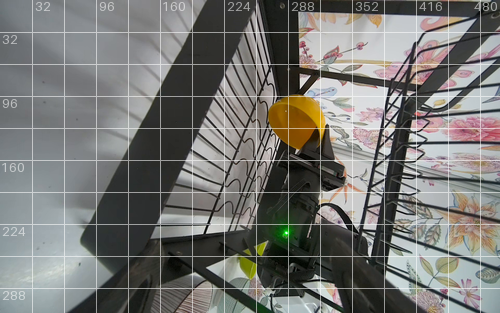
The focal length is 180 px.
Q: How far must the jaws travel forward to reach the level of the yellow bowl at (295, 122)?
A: Close to 25.1 centimeters.
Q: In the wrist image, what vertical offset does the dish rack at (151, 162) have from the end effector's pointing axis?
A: Estimate: 3.4 centimeters up.
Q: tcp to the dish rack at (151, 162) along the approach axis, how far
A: Around 3.3 centimeters to go.
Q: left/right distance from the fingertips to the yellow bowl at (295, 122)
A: Best guess: 9.2 centimeters to the right.
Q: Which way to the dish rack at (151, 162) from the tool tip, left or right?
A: The dish rack at (151, 162)? left.
